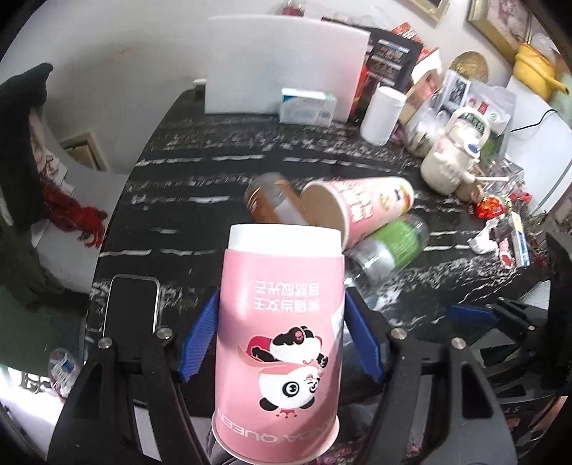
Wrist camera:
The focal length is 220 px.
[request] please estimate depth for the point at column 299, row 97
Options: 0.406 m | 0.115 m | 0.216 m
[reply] 0.406 m
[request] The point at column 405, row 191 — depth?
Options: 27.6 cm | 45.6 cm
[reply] 27.6 cm
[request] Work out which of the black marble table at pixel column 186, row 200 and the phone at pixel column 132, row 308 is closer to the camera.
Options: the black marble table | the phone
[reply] the phone
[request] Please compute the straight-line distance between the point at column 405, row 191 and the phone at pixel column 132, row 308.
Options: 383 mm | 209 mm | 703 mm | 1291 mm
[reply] 383 mm
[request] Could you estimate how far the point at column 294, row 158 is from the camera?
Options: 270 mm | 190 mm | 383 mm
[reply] 383 mm
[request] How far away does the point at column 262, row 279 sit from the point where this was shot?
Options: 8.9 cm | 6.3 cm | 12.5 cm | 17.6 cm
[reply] 8.9 cm
